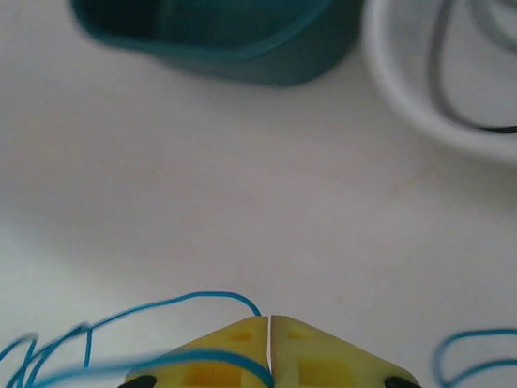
Question: Am I, at my fingertips, closer than 100 millimeters to the teal tub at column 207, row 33?
Answer: No.

Question: Next target the white plastic tray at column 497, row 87: what gripper-frame move gets the fingertips there, in mm? No need to be exact.
Answer: 103 millimeters right, 45 millimeters up and 105 millimeters forward.

